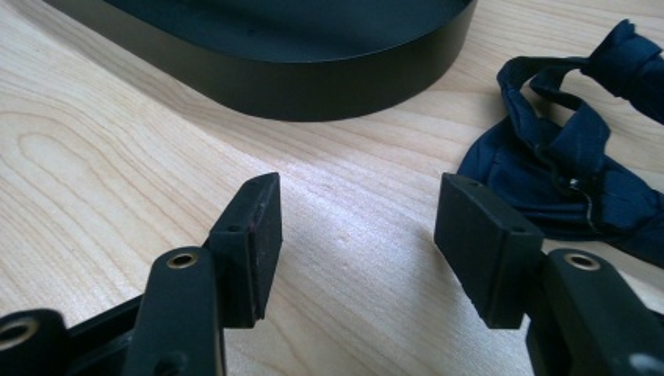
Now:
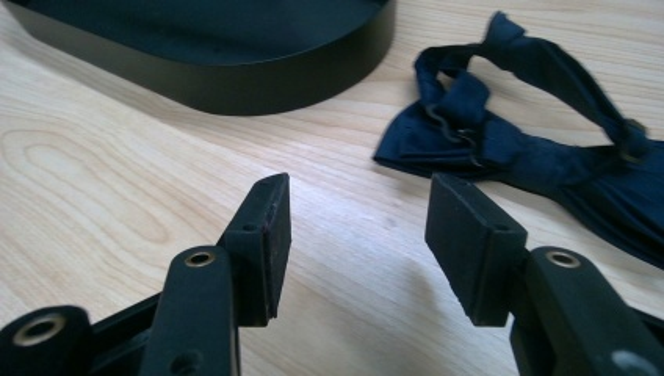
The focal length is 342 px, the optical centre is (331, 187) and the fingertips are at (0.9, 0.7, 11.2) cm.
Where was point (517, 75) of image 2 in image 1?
[635, 106]
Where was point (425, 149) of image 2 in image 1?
[521, 198]
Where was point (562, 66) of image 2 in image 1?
out of view
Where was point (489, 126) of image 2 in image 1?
[609, 177]
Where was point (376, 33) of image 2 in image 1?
[452, 35]
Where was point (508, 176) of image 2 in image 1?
[623, 241]
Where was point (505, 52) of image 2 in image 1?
[628, 76]
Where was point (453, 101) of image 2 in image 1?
[568, 141]
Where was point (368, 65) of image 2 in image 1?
[438, 71]
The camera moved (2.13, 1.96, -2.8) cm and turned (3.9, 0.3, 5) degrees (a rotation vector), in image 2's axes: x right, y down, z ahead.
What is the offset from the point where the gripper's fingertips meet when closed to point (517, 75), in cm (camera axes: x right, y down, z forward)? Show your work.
Match in image 1: (635, 106)
Lens distortion: small
With the camera's turn undone = (635, 106) rotated by (-3.9, -0.3, -5) degrees = (620, 105)
Disparity in x = 620 − 517 = 103 px
Pixels from centre = 620 − 331 = 289 px
Depth = (focal length × move right − pixels from centre × move ahead) / disparity = (342 × 2.13 − 289 × (-2.8)) / 103 = (728.46 − (-809.2)) / 103 = 1537.66 / 103 = 14.9 cm
Right of the camera ≈ 8.2 cm
Down from the camera ≈ -5.0 cm
From the fingertips = (right, down, depth) − fingertips = (8.2, -5.0, 14.9) − (0.9, 0.7, 11.2) = (7.3, -5.7, 3.7) cm
Between the fingers? no
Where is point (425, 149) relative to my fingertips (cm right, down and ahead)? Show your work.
Match in image 1: (521, 198)
Lens distortion: small
With the camera's turn undone = (521, 198) rotated by (-3.9, -0.3, -5) degrees = (520, 205)
Disparity in x = 520 − 425 = 95 px
Pixels from centre = 520 − 331 = 189 px
Depth = (focal length × move right − pixels from centre × move ahead) / disparity = (342 × 2.13 − 189 × (-2.8)) / 95 = (728.46 − (-529.2)) / 95 = 1257.66 / 95 = 13.2 cm
Right of the camera = (x − centre x) × depth / focal length = (425 − 331) × 13.2 / 342 = 3.6 cm
Down from the camera = (y − centre y) × depth / focal length = (149 − 187) × 13.2 / 342 = -1.5 cm
From the fingertips = (right, down, depth) − fingertips = (3.6, -1.5, 13.2) − (0.9, 0.7, 11.2) = (2.7, -2.2, 2.0) cm
Between the fingers? no
